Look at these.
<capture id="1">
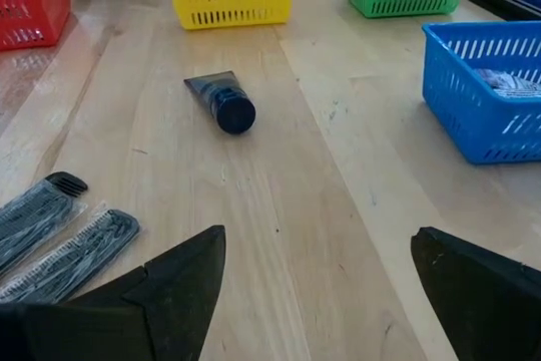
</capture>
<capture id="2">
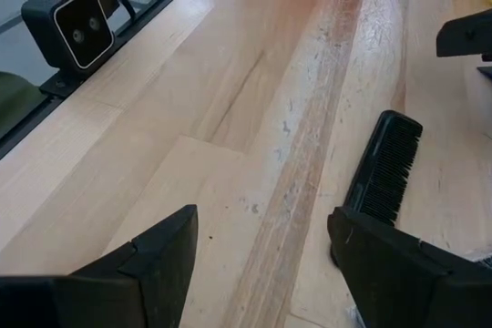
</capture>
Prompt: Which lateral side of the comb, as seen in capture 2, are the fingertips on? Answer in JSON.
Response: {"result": "left"}

